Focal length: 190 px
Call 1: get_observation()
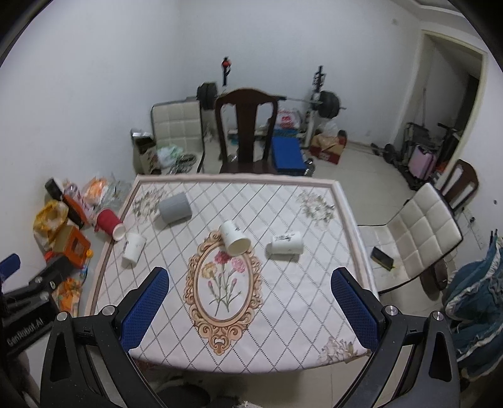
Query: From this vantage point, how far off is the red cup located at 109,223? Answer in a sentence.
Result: The z-distance from the camera to the red cup located at 109,223 is 534 millimeters.
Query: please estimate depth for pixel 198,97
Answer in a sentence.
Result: The z-distance from the camera to pixel 198,97 is 1657 millimeters.
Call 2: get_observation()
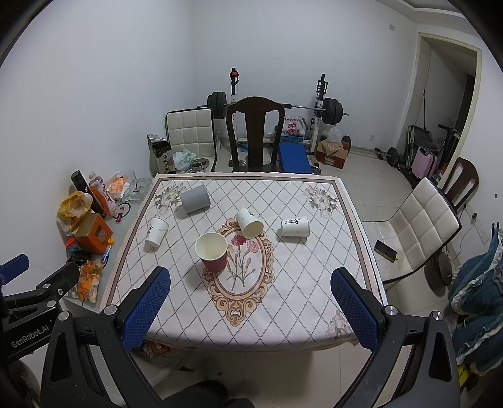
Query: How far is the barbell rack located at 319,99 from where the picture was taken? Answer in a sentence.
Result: The camera sees the barbell rack located at 319,99 at a depth of 1813 millimeters.
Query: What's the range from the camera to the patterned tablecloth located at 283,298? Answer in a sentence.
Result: The camera's distance to the patterned tablecloth located at 283,298 comes out to 498 millimeters.
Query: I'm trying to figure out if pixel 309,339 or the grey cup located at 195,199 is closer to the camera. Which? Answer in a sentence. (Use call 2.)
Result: Looking at pixel 309,339 and the grey cup located at 195,199, what sits nearer the lens is pixel 309,339.
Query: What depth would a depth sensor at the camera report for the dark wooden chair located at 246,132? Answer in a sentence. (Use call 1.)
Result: The dark wooden chair located at 246,132 lies at roughly 1223 millimeters from the camera.
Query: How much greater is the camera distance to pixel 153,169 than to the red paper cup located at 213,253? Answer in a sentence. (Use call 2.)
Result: Pixel 153,169 is more remote from the camera than the red paper cup located at 213,253 by 775 millimeters.
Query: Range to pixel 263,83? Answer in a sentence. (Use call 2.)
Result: The estimated depth of pixel 263,83 from the camera is 1897 millimeters.
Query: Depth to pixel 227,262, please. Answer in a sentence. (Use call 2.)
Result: Looking through the camera, pixel 227,262 is about 579 millimeters away.
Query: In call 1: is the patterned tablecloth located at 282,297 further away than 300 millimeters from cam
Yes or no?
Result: Yes.
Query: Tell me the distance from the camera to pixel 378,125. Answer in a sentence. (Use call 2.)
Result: The z-distance from the camera to pixel 378,125 is 2159 millimeters.
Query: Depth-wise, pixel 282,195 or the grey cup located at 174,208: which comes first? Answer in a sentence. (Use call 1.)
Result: Of pixel 282,195 and the grey cup located at 174,208, the one in front from the camera's view is the grey cup located at 174,208.
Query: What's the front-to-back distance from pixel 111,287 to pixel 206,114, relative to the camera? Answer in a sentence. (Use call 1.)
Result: From the viewpoint, pixel 206,114 is farther than pixel 111,287 by approximately 1519 millimeters.
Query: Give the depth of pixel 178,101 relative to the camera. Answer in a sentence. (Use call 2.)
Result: Pixel 178,101 sits 1538 millimeters from the camera.
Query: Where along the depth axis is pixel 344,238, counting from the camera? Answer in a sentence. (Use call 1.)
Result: The camera sees pixel 344,238 at a depth of 609 millimeters.
